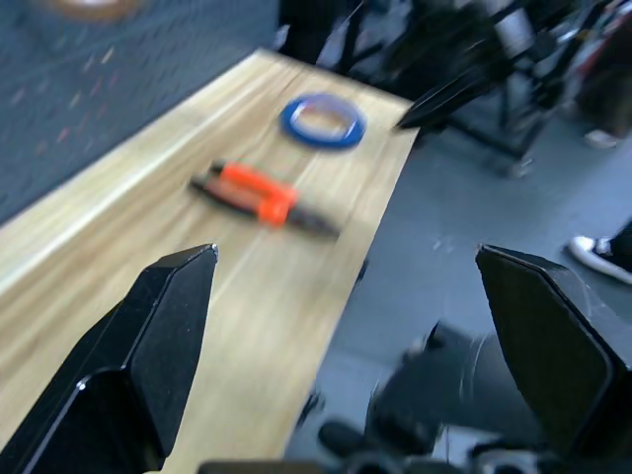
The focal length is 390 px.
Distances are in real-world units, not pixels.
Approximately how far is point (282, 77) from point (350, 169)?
229 mm

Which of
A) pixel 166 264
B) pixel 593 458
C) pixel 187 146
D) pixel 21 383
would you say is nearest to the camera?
pixel 593 458

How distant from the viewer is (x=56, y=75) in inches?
13.47

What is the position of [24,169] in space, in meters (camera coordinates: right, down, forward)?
(-0.260, -0.062, 0.346)

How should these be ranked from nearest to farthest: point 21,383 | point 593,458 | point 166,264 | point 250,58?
point 593,458 < point 166,264 < point 21,383 < point 250,58

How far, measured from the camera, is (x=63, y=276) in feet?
1.02

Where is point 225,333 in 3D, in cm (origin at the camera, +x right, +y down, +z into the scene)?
(-6.8, 7.2, 29.7)

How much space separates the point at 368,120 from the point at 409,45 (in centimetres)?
25.4

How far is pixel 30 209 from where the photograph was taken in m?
0.35

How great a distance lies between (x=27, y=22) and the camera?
299 millimetres

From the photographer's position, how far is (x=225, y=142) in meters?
0.46

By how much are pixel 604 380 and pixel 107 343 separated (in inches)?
3.15

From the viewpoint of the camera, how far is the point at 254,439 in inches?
9.88

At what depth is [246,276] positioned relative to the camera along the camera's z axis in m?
0.34

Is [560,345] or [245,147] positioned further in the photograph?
[245,147]

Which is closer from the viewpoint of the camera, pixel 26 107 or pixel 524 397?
pixel 524 397

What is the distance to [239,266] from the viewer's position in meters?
0.34

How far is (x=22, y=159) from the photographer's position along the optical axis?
0.34 metres

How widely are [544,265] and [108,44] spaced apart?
1.436 feet

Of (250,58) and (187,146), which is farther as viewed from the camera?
(250,58)

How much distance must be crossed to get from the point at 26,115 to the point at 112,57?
10.7cm

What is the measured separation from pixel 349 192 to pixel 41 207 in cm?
30.1

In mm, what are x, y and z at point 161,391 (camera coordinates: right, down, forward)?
(-27, 27, 69)
